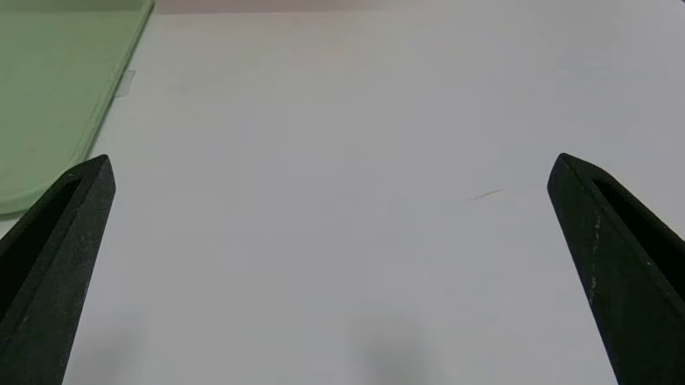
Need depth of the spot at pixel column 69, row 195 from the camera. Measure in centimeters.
10.5 centimetres.
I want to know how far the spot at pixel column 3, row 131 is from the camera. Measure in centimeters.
29.3 centimetres.
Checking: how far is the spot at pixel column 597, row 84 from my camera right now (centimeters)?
36.1 centimetres.
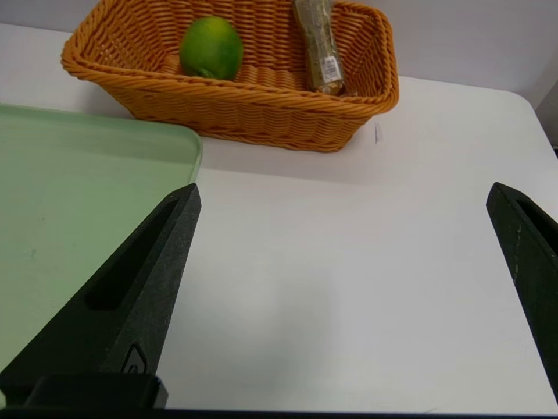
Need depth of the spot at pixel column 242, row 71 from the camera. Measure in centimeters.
46.9 centimetres.
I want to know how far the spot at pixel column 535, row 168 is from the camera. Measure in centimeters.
41.7 centimetres.
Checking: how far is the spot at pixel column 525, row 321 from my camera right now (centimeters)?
29.5 centimetres.
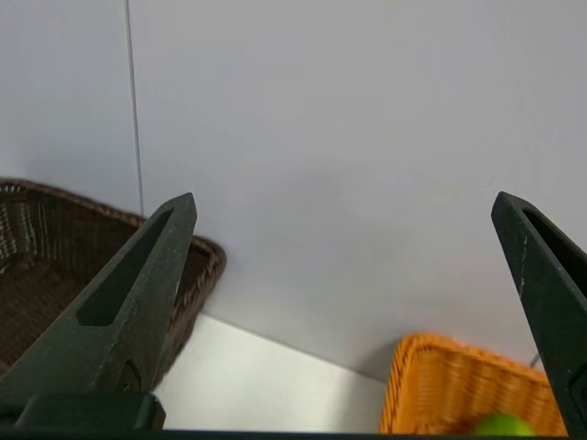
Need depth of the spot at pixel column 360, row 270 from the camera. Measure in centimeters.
36.6 centimetres.
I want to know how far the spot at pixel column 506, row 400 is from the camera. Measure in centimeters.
34.9 centimetres.
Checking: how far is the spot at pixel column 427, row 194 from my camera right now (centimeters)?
30.8 centimetres.
